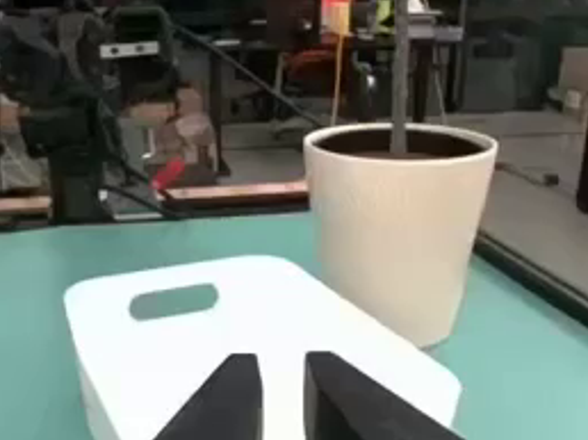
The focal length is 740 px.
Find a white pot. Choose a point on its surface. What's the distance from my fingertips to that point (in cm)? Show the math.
Where the fingertips would meet: pixel (298, 392), depth ~ 10.9 cm
White pot: pixel (399, 206), depth ~ 46.1 cm
Forward = object depth - fingertip depth = 46.1 - 10.9 = 35.2 cm
Right of the fingertips ~ 9.8 cm
Down from the fingertips ~ -5.6 cm
Total distance = sqrt(forward**2 + right**2 + down**2) = sqrt(35.2**2 + 9.8**2 + (-5.6)**2) = 37.0 cm
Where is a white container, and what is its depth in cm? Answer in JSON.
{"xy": [279, 318], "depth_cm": 44.3}
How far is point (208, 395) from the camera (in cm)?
8.9
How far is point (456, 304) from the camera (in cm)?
51.6
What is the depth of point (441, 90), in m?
4.766
